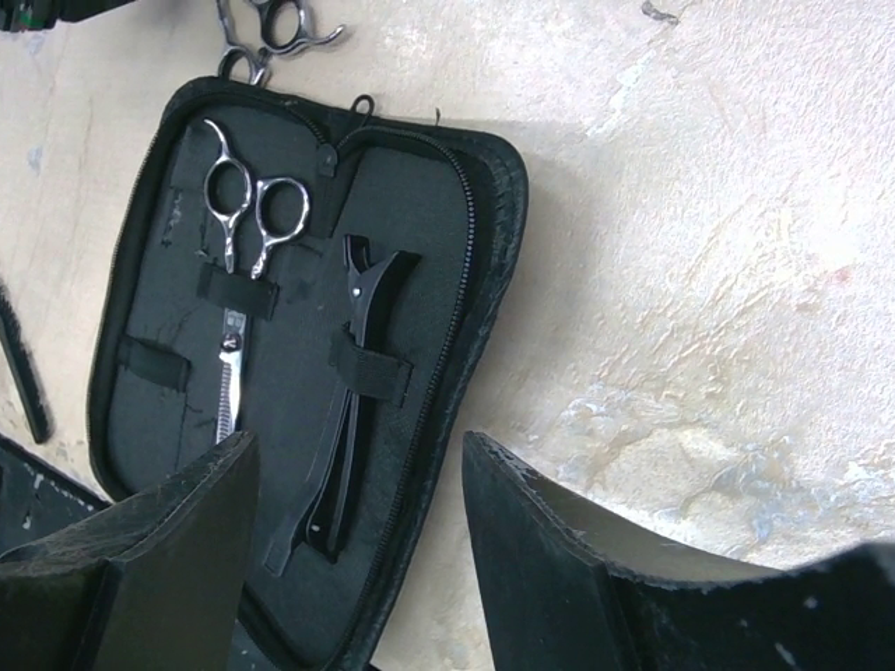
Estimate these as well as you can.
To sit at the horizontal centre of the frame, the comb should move right.
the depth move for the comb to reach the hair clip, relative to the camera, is closer
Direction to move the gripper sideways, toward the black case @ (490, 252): right.
